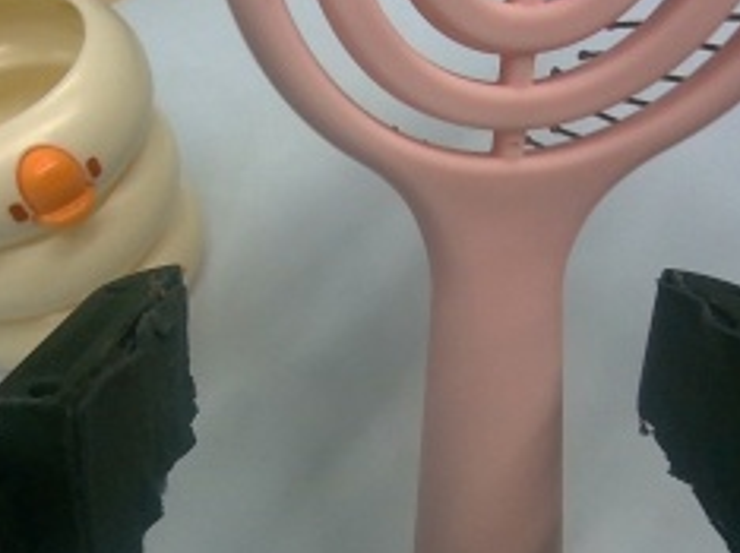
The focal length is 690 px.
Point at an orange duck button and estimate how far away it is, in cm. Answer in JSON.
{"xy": [58, 194], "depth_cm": 17.9}
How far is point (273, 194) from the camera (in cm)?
28.9
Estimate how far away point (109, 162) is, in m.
0.190
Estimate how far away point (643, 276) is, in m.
0.253
